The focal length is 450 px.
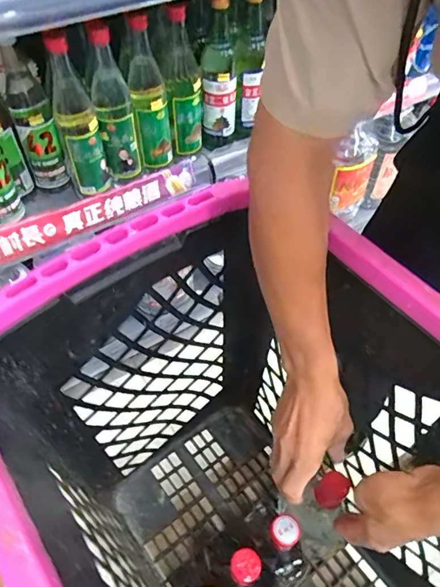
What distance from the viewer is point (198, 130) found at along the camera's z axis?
2.732ft

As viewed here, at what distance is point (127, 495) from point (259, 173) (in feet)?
1.838

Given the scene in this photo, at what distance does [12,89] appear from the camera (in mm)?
698

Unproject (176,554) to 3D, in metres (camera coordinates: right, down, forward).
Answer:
(-0.065, 0.389, 0.675)

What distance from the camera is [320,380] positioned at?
0.442 m

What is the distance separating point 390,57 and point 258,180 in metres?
0.121

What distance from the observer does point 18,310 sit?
387mm

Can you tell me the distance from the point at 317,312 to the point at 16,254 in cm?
55.1

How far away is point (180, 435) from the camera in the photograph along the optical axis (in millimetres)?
749

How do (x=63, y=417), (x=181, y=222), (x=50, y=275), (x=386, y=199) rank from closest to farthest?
(x=50, y=275), (x=181, y=222), (x=63, y=417), (x=386, y=199)

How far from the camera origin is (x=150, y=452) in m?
0.718

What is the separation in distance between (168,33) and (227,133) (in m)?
0.205

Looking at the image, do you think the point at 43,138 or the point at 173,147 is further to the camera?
the point at 173,147

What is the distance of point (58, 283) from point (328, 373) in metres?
0.267

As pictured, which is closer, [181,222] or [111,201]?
[181,222]

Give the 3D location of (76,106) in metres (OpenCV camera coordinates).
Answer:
(-0.223, -0.291, 0.706)

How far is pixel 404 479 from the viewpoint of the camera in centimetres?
37.5

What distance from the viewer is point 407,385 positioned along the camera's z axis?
44.8 cm

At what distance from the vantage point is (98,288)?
44.1 centimetres

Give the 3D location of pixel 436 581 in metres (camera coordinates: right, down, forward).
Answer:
(0.261, 0.345, 0.544)

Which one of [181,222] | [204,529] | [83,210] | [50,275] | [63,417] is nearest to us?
[50,275]

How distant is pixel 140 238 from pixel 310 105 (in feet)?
0.685

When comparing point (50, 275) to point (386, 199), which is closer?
point (50, 275)
